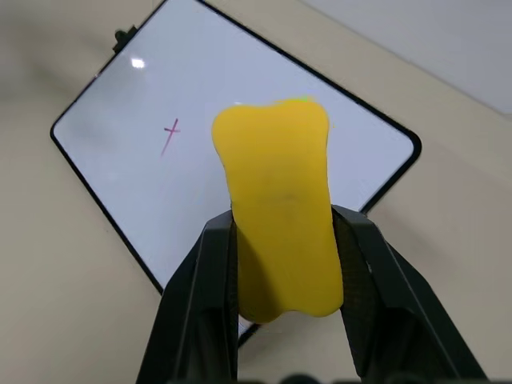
real length of the eraser = 2.3 in
the eraser width across = 1.1 in
the eraser distance to camera = 3.4 in
